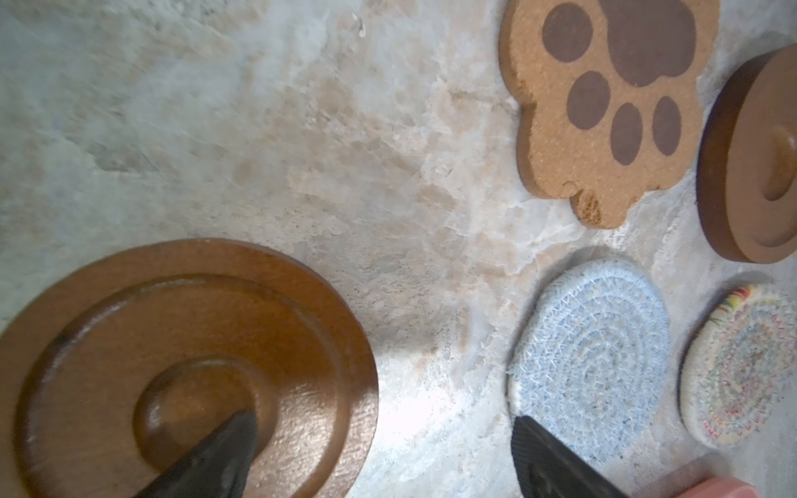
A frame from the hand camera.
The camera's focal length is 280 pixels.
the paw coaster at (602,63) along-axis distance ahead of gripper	8 cm.
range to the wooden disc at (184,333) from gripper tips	7 cm.
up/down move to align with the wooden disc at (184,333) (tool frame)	Up: 3 cm.
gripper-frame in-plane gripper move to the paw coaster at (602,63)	Right: 10 cm and up: 11 cm.
